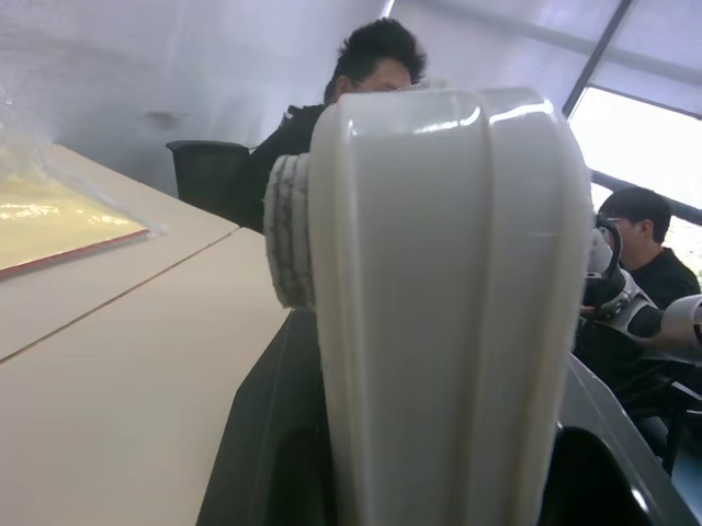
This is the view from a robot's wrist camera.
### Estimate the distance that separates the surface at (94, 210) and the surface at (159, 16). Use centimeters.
Approx. 55.6 cm

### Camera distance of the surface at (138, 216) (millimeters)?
Approx. 556 mm

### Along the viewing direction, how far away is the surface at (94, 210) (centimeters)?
Approx. 50.7 cm

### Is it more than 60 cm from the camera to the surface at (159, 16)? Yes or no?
Yes

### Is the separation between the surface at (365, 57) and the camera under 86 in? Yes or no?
Yes

